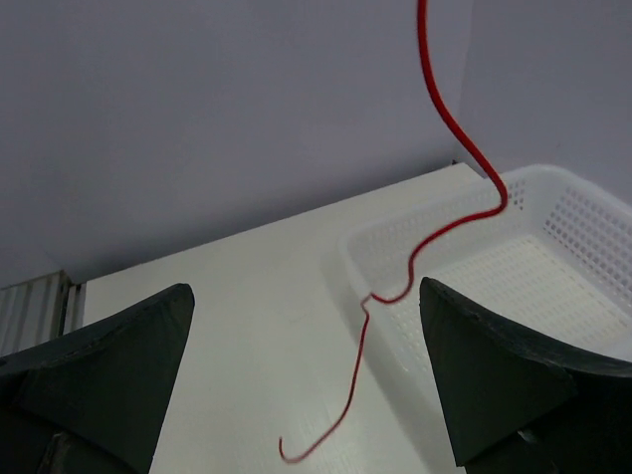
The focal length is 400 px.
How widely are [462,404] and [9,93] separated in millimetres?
579

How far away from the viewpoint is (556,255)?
1.779 feet

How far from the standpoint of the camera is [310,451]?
0.40 meters

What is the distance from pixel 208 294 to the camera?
0.57 metres

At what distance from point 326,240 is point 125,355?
0.54 meters

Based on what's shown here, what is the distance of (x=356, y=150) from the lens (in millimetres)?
695

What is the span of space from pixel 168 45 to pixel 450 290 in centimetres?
50.2

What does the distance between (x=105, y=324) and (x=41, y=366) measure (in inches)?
1.14

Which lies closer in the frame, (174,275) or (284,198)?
(174,275)

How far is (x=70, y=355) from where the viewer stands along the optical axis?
81 mm

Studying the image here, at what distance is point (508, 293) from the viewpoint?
51.1cm

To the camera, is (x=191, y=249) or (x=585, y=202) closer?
(x=585, y=202)

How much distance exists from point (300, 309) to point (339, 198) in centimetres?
27.8

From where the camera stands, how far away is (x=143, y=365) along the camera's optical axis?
4.21 inches

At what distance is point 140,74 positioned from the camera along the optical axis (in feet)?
1.64

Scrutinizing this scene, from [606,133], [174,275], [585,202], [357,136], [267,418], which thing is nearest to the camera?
[267,418]

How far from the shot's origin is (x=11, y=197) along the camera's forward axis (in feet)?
1.75

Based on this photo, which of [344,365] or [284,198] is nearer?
[344,365]

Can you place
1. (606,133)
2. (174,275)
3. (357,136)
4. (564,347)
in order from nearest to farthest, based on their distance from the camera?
1. (564,347)
2. (606,133)
3. (174,275)
4. (357,136)

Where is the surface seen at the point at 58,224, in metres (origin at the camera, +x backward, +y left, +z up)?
(-0.580, 0.382, 0.018)

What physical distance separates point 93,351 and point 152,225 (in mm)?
595

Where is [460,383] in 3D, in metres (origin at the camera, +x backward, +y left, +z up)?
(-0.107, -0.040, -0.040)

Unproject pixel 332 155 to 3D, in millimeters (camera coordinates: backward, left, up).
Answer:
(-682, -29, 140)
